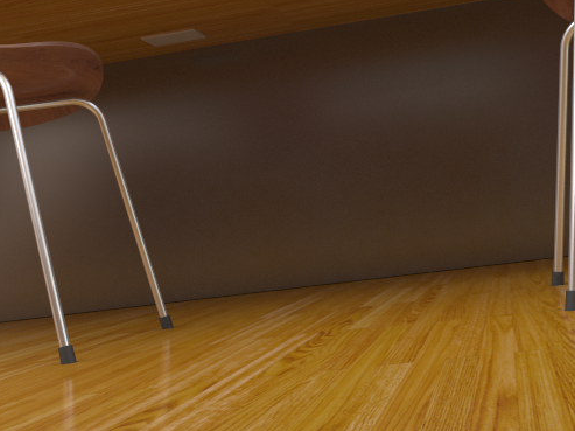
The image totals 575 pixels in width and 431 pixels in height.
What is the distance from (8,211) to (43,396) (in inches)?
61.8

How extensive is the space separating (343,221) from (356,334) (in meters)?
1.15

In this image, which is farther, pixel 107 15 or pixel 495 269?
pixel 495 269

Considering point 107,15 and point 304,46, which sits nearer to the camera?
point 107,15

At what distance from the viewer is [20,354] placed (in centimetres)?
141

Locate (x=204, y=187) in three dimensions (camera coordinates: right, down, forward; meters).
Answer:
(-0.19, -0.06, 2.31)

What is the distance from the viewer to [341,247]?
2.25 meters

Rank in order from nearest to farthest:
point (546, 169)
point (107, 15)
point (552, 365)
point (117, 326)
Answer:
point (552, 365)
point (117, 326)
point (107, 15)
point (546, 169)

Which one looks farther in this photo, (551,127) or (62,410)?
(551,127)

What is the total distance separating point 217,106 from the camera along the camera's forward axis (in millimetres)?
2304

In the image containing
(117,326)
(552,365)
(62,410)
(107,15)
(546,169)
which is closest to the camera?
(552,365)

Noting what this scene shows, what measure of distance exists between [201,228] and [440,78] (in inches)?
24.4

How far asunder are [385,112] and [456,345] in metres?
1.37

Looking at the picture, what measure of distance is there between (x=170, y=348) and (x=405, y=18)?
4.01 ft

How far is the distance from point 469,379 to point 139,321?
1147mm

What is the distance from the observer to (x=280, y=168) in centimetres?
227

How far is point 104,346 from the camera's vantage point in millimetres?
1365

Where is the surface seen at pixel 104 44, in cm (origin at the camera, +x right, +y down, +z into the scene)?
(-38, -36, 215)

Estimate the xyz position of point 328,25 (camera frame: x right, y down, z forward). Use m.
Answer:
(0.09, -0.41, 2.24)

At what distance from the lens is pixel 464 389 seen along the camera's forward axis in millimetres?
669

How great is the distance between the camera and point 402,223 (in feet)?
7.28

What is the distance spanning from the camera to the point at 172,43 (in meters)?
2.23

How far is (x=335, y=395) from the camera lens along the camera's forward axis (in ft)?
2.33
